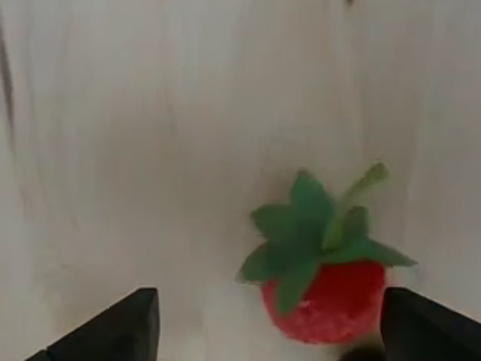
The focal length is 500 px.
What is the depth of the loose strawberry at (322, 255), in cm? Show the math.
True size ≈ 4.4 cm
Edge pixels: (298, 173), (348, 340)
Size in the image = √((348 − 298)² + (340 − 173)²) = 174 px
Distance from the camera = focal length × true size ÷ size in the image = 500 × 4.4 ÷ 174 = 12.6 cm
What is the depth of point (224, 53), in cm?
12.1
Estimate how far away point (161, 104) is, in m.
0.126
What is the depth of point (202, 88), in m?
0.124
